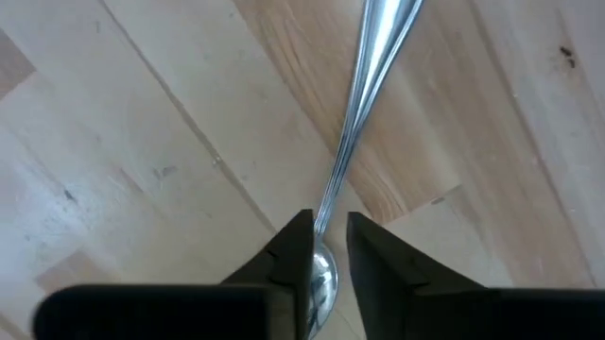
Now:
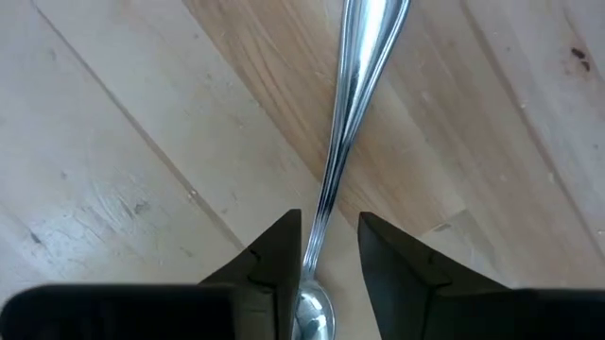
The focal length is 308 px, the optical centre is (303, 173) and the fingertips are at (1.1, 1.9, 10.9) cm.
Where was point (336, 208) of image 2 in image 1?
[345, 182]
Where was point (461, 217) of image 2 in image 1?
[455, 192]
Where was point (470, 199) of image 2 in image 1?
[463, 176]
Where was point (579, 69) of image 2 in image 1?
[565, 65]
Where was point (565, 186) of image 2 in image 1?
[546, 168]
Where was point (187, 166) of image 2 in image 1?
[214, 135]
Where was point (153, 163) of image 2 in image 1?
[183, 131]
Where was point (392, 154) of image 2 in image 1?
[398, 132]
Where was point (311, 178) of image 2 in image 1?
[325, 150]
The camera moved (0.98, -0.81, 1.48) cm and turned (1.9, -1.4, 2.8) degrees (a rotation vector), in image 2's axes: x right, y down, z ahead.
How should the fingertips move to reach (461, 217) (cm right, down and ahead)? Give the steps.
In image 1: (455, 192)
Lens distortion: small
Without the rotation = (455, 192) rotated by (-1.9, 1.4, -2.8) degrees = (466, 195)
Shift in y = 195 − 217 = -22 px
Pixels from centre = 195 − 173 = 22 px
Depth = (focal length × move down − pixels from centre × move ahead) / shift = (308 × (-0.81) − 22 × 1.48) / (-22) = (-249.48 − 32.56) / (-22) = -282.04 / (-22) = 12.8 cm
Right of the camera = (x − centre x) × depth / focal length = (461 − 303) × 12.8 / 308 = 6.6 cm
Down from the camera = (y − centre y) × depth / focal length = (217 − 173) × 12.8 / 308 = 1.8 cm
Offset = (right, down, depth) − fingertips = (6.6, 1.8, 12.8) − (1.1, 1.9, 10.9) = (5.5, -0.1, 1.9) cm
Between the fingers? no
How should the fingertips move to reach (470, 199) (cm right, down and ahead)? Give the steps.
In image 1: (463, 176)
Lens distortion: small
Without the rotation = (463, 176) rotated by (-1.9, 1.4, -2.8) degrees = (473, 178)
Shift in y = 178 − 199 = -21 px
Pixels from centre = 178 − 173 = 5 px
Depth = (focal length × move down − pixels from centre × move ahead) / shift = (308 × (-0.81) − 5 × 1.48) / (-21) = (-249.48 − 7.4) / (-21) = -256.88 / (-21) = 12.2 cm
Right of the camera = (x − centre x) × depth / focal length = (470 − 303) × 12.2 / 308 = 6.6 cm
Down from the camera = (y − centre y) × depth / focal length = (199 − 173) × 12.2 / 308 = 1.0 cm
Offset = (right, down, depth) − fingertips = (6.6, 1.0, 12.2) − (1.1, 1.9, 10.9) = (5.5, -0.9, 1.3) cm
Between the fingers? no
